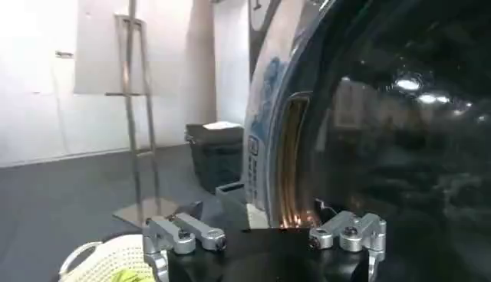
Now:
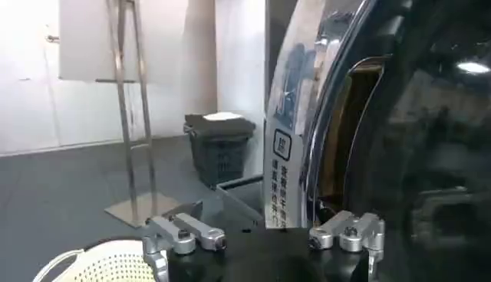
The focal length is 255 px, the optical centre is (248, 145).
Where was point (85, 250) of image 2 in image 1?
[103, 242]
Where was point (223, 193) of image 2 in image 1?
[222, 196]
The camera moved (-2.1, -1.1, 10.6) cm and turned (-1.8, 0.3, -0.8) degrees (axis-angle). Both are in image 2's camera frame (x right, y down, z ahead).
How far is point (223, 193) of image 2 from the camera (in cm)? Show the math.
Match in image 1: (222, 196)
Lens distortion: small
With the camera's turn undone = (222, 196) rotated by (1.8, -0.3, 0.8) degrees = (220, 187)
Disparity in y = 187 − 193 = -6 px, too small to triangulate
Depth by eye ≈ 98.3 cm
